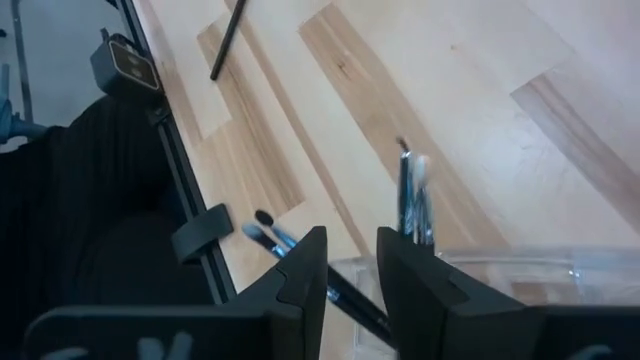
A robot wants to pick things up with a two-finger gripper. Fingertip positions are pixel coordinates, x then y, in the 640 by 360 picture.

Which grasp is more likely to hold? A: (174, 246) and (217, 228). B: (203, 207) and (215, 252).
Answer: B

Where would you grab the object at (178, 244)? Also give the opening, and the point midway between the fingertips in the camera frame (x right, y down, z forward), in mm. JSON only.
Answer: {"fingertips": [[194, 203], [211, 266]], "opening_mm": 56, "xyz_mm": [-97, 42, 266]}

